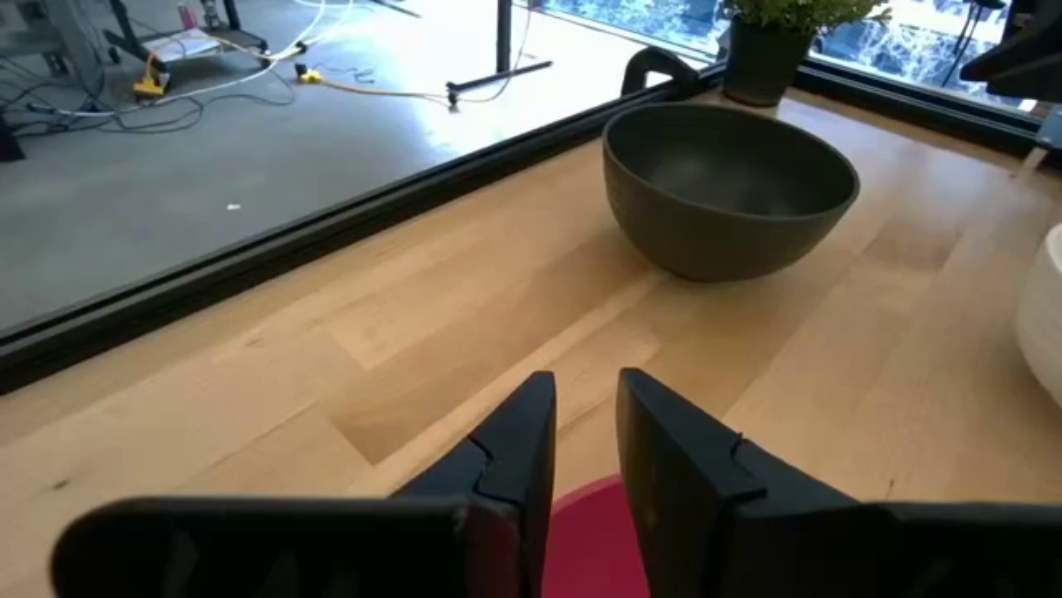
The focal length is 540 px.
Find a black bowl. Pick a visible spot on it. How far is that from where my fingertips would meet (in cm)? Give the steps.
Where the fingertips would meet: at (585, 399), depth ≈ 11.0 cm
Black bowl: at (732, 188), depth ≈ 38.8 cm
Forward = object depth - fingertip depth = 38.8 - 11.0 = 27.8 cm
Right of the fingertips ≈ 13.3 cm
Down from the fingertips ≈ -10.3 cm
Distance = sqrt(forward^2 + right^2 + down^2) = sqrt(27.8^2 + 13.3^2 + (-10.3)^2) = 32.5 cm
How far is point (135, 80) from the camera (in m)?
2.470
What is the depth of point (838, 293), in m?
0.353
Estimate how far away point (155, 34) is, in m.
2.629
